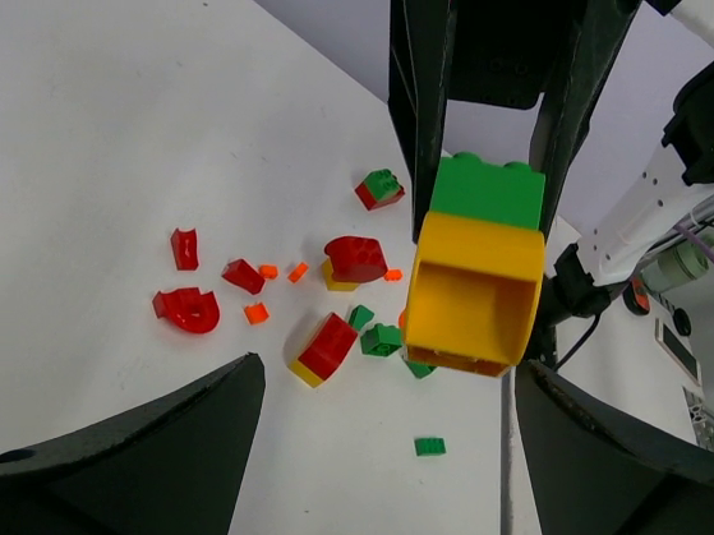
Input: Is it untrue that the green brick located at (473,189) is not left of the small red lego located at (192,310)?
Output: No
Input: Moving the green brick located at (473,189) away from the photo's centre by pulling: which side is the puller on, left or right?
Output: Right
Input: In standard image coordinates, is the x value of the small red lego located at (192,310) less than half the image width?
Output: Yes
